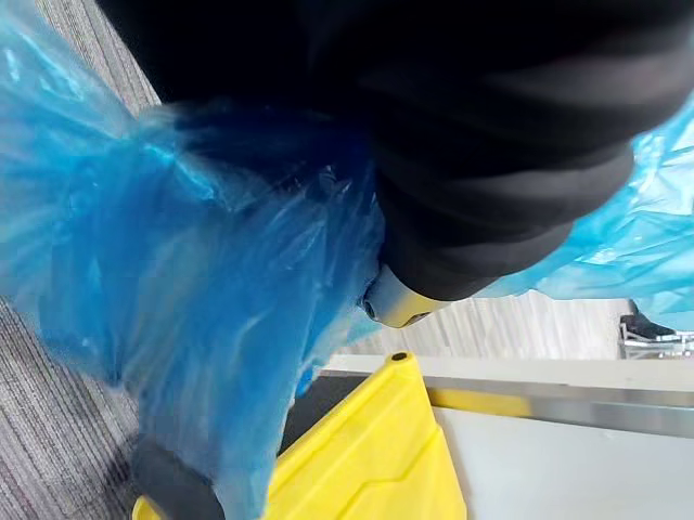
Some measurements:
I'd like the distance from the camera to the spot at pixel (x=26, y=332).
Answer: roughly 43.8 centimeters
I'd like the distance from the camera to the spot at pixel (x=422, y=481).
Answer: roughly 33.7 centimeters
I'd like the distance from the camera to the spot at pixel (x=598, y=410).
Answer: roughly 33.9 centimeters
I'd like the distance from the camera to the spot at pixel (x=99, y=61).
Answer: roughly 54.5 centimeters
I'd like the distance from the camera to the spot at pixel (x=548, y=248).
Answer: roughly 7.9 centimeters
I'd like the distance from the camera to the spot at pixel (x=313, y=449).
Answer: roughly 29.6 centimeters
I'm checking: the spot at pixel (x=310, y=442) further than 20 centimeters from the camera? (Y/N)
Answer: Y
